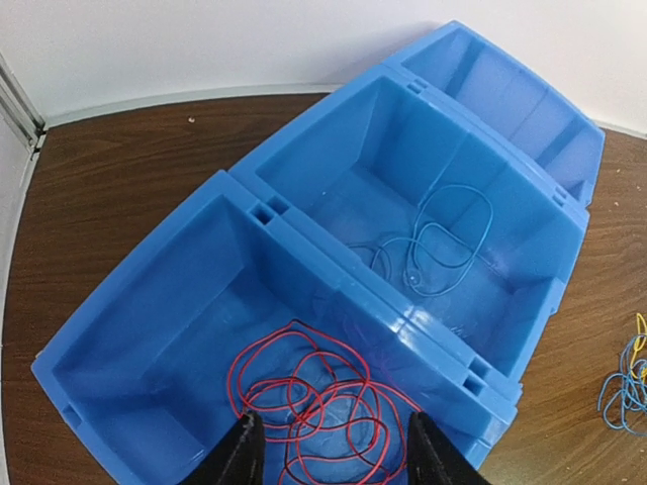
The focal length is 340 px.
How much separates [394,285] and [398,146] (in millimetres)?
119

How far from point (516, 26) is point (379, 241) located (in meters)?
0.34

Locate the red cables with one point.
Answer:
[314, 399]

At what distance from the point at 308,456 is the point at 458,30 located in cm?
41.7

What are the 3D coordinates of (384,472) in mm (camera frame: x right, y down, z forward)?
(41, 170, 225)

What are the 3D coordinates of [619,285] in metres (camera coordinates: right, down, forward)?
(0.368, 0.042, 0.329)

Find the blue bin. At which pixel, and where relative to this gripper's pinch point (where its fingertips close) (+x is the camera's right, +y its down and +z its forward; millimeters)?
(251, 200), offset (-42, -80, 76)

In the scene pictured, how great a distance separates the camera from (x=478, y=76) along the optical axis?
1.043ft

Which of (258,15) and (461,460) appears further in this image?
(258,15)

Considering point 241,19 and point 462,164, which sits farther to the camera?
point 241,19

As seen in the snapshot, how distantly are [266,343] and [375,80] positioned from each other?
21.3 cm

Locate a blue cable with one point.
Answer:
[445,244]

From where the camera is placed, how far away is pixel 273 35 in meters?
0.32

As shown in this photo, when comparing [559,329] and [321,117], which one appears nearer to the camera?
[321,117]

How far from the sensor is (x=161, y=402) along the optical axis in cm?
21.8

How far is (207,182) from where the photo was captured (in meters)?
0.17

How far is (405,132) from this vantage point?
26.1cm

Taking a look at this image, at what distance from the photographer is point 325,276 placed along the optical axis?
0.16 meters

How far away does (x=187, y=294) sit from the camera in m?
0.21

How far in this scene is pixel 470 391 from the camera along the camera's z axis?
0.16 meters
